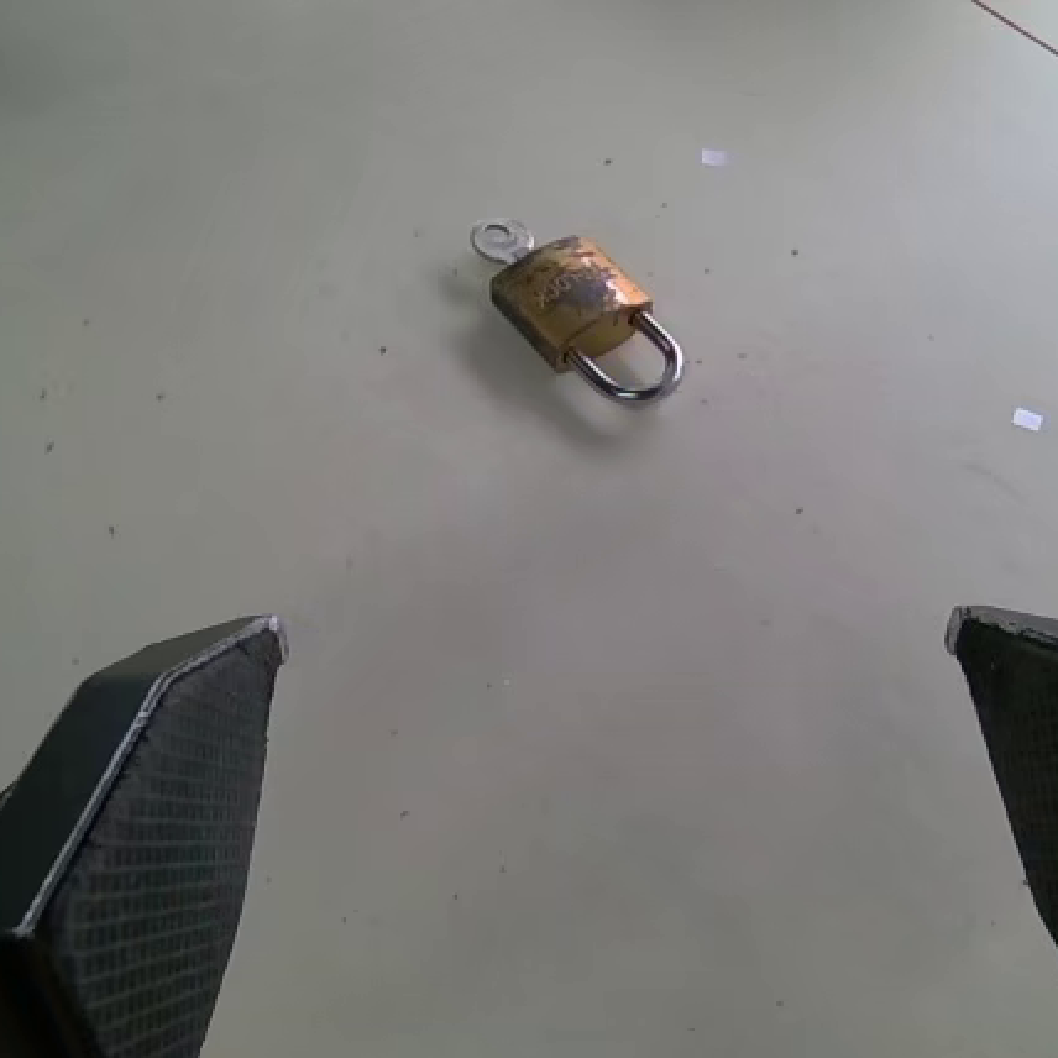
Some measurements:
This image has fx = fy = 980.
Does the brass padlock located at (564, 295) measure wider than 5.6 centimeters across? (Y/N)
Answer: N
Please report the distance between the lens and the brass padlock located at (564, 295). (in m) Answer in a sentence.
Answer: The brass padlock located at (564, 295) lies at roughly 0.200 meters from the camera.
